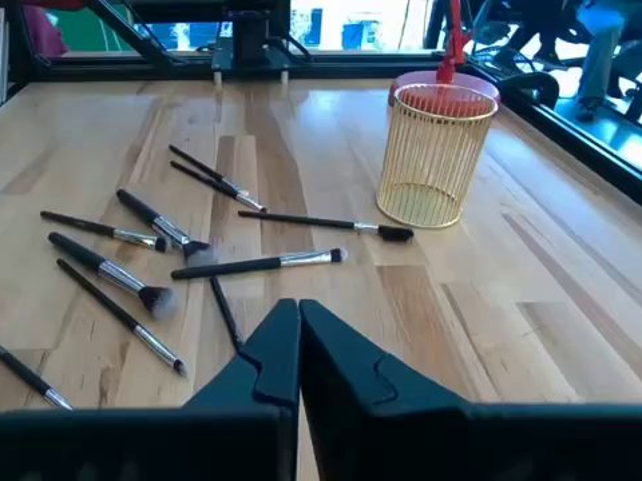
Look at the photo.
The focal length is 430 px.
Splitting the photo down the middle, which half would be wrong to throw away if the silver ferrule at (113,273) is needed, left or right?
left
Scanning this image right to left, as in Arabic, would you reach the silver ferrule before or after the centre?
after
